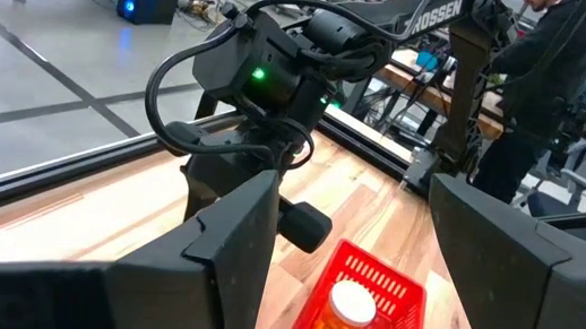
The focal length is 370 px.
Along the tool axis, the red basket located at <399, 295> sits beyond the tool tip by 23 cm.
To aim the arm at the red basket located at <399, 295>, jog it 7 cm right and 27 cm down.
Straight-line range from the fingertips to the white cap located at <352, 300>: 28 cm.
